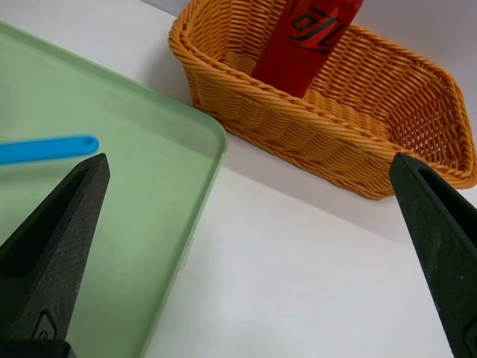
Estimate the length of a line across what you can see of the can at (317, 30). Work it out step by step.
Real size ~ 5.2 cm
Opposite edges: (282, 13), (338, 41)
Size in the image = sqrt((338 - 282)**2 + (41 - 13)**2) = 63 px
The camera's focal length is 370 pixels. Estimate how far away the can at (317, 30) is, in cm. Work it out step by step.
Distance from the camera = focal length * real size / size in the image = 370 * 5.2 / 63 = 30.5 cm
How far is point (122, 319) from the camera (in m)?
0.242
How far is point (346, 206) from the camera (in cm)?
36.8
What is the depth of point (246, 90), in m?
0.292
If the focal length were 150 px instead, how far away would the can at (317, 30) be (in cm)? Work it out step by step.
Distance from the camera = focal length * real size / size in the image = 150 * 5.2 / 63 = 12.4 cm
